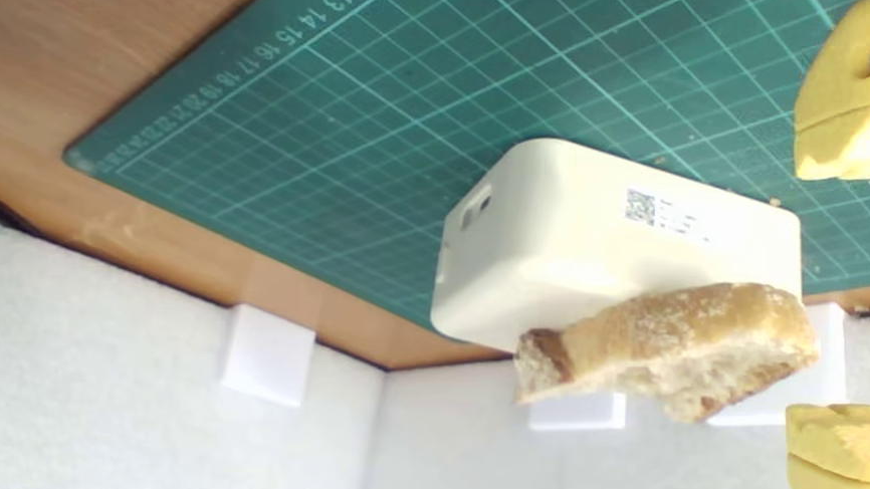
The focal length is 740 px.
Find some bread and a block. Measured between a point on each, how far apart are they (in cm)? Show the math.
Bread: at (667, 350), depth ≈ 27.6 cm
Block: at (577, 249), depth ≈ 29.8 cm
Offset in the image plane ≈ 4.8 cm
Depth offset = 29.8 − 27.6 = 2.2 cm
Total distance = √(offset in the image plane² + depth offset²) = √(4.8² + 2.2²) = 5.3 cm
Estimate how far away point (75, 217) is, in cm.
49.9
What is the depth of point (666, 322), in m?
0.28
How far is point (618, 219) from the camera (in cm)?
30.7
